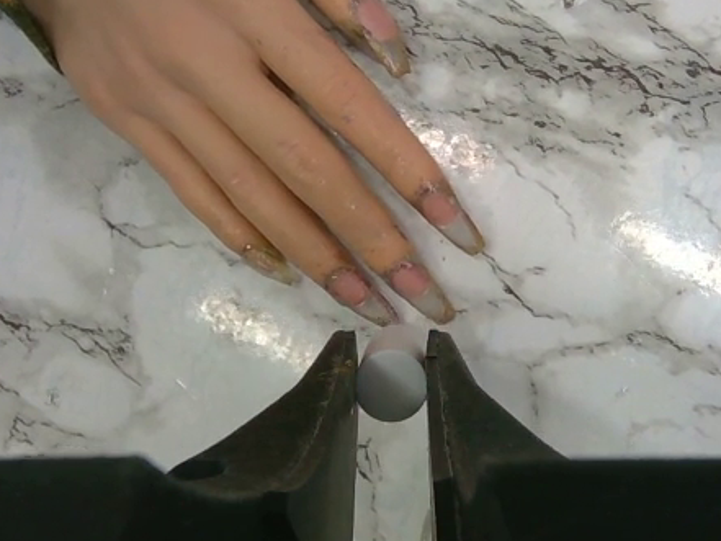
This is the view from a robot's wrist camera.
Depth to the surface at x=437, y=201, please. Use cm.
about 17.7 cm
In this photo, does the surface at x=385, y=371 lie less than 20 cm from the point the shot was taken from?
yes
Check which of the surface at x=218, y=0 and the surface at x=105, y=188 is farther from the camera.
the surface at x=105, y=188
Can you tell how far the surface at x=237, y=268 is from the camera, in cm?
about 20.8 cm
Camera distance of the surface at x=0, y=371, in cm?
about 23.0 cm
how far the surface at x=105, y=188 from the surface at x=0, y=371
Use cm.
about 7.4 cm
Distance of the surface at x=69, y=110 from the lens, in cm?
about 22.2 cm
Report the point-to-point distance between the surface at x=385, y=371 and the surface at x=218, y=0. Use cm.
about 10.9 cm
